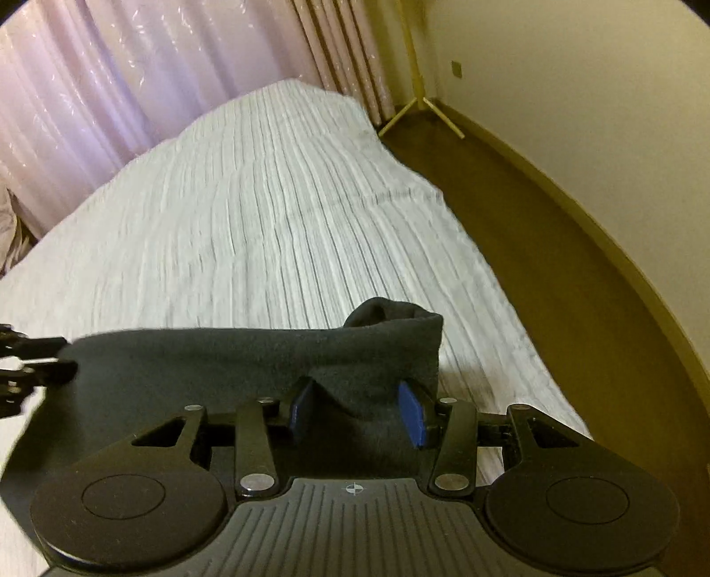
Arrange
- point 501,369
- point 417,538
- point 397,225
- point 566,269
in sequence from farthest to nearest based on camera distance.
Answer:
1. point 566,269
2. point 397,225
3. point 501,369
4. point 417,538

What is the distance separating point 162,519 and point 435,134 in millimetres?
1690

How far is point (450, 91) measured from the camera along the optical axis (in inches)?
48.10

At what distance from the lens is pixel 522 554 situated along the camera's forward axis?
0.035m

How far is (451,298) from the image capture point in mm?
300

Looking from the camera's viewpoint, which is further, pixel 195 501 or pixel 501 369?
pixel 501 369

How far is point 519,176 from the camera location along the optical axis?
1140 mm

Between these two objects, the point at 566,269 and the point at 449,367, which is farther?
the point at 566,269

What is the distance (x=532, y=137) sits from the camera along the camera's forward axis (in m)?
0.925

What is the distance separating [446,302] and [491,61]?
1132 millimetres

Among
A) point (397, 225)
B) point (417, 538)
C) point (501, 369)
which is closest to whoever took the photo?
point (417, 538)

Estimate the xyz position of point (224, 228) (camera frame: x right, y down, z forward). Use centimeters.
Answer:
(-17.6, -11.2, 46.0)

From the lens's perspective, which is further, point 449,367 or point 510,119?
point 510,119

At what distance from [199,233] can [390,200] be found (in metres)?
0.298

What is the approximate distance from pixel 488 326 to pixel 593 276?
89.8 cm

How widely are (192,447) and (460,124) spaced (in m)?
1.649

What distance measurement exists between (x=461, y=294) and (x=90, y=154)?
1777 millimetres

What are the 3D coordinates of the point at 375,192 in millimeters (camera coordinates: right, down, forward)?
(43, -144, 409)

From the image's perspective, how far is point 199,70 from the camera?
100.9 centimetres

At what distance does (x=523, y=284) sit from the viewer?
0.909 meters

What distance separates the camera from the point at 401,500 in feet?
0.172

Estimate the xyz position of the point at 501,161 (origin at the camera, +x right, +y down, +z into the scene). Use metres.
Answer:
(0.690, -0.619, 1.209)

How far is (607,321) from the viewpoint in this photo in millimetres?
759
